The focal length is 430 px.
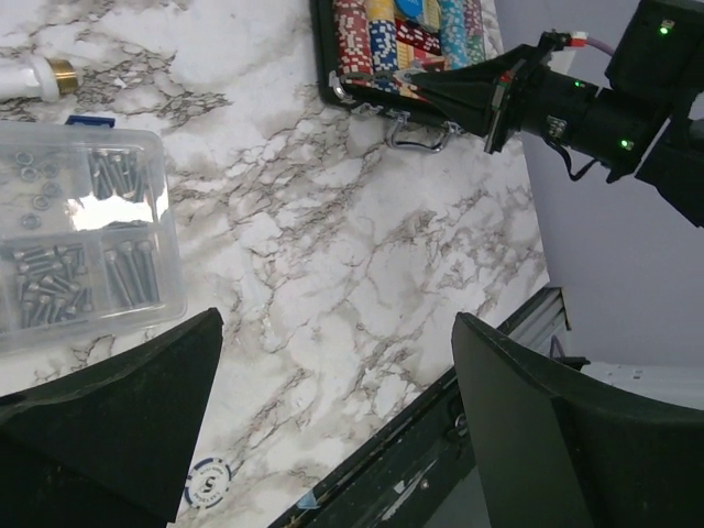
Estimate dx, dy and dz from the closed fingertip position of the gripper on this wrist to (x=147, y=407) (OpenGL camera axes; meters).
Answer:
(-0.041, -0.013, 0.052)

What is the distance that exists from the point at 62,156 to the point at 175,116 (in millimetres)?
105

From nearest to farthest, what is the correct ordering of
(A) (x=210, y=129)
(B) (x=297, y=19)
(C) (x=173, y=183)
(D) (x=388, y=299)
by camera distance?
(C) (x=173, y=183)
(A) (x=210, y=129)
(B) (x=297, y=19)
(D) (x=388, y=299)

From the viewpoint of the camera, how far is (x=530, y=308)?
2.496 ft

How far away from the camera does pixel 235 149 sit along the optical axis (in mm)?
388

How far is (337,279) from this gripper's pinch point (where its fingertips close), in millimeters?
314

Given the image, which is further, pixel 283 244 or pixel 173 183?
pixel 283 244

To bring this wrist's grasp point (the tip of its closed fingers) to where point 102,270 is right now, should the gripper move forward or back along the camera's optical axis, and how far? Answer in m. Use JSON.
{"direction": "forward", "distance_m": 0.153}

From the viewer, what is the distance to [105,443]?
80 mm

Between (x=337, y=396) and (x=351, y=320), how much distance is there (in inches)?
3.22

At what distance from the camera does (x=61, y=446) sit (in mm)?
68

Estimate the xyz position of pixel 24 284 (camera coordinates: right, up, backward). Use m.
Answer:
(-0.212, -0.010, -0.273)

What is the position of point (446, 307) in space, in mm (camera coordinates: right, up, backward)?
(125, -52, -592)

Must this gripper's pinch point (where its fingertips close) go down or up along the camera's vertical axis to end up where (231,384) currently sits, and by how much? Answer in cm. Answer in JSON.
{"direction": "down", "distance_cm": 8.2}

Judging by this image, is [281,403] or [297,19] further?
[297,19]

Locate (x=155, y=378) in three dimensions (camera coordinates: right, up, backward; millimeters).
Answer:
(-47, -26, -101)

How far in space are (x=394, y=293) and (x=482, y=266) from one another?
0.667 feet

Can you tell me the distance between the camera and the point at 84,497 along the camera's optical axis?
0.245 ft

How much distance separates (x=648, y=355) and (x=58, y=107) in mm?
911

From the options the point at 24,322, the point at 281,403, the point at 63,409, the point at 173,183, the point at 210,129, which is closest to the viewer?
the point at 63,409

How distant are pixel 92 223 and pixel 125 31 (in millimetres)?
156

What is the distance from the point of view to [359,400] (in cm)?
47.7

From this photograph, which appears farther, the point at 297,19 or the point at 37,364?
the point at 297,19

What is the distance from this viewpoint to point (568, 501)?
0.234 ft

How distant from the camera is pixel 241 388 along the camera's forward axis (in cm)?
38.2

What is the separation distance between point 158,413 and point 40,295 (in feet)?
0.78

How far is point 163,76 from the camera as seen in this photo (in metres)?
0.35
